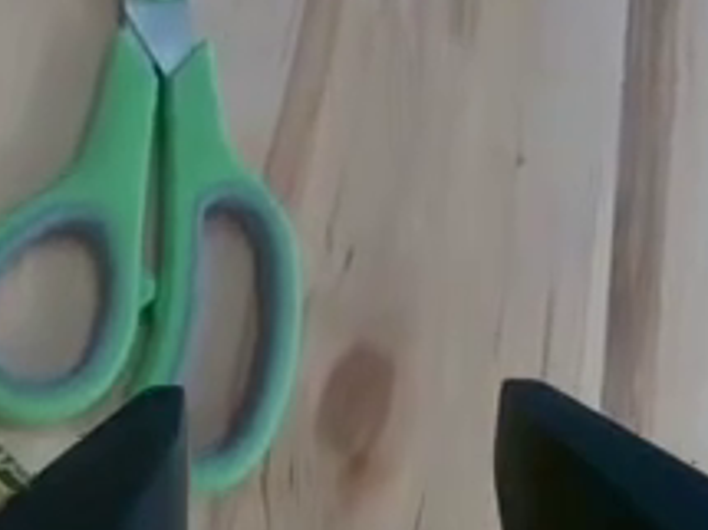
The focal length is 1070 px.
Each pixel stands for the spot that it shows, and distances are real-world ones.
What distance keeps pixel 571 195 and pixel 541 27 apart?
0.05m

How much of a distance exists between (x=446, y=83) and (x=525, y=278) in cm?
5.5

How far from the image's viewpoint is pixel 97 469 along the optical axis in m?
0.08

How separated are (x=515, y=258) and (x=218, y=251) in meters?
0.08

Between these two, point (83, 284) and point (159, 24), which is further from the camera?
point (159, 24)

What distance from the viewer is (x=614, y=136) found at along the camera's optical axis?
1.003ft

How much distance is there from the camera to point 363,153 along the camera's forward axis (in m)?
0.27

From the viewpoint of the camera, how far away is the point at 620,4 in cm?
32.3

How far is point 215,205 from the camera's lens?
0.777ft

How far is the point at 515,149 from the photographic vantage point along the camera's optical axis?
0.29 metres

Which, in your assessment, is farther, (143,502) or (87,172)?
(87,172)

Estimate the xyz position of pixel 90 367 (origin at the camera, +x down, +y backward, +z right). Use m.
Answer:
(0.020, -0.211, -0.053)

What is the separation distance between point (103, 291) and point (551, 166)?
0.429 feet

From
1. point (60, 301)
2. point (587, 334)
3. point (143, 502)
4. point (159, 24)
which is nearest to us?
point (143, 502)

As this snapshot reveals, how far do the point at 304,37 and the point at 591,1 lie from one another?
9.7cm

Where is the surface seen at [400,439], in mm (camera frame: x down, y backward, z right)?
(39, -246, 10)

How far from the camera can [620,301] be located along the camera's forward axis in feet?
0.95

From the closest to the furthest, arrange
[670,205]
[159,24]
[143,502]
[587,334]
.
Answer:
[143,502] → [159,24] → [587,334] → [670,205]

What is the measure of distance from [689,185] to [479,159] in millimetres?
70

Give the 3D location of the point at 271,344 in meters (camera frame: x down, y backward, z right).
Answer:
(0.017, -0.234, -0.018)

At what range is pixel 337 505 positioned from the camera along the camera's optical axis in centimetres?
23.5

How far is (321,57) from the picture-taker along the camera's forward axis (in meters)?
0.27
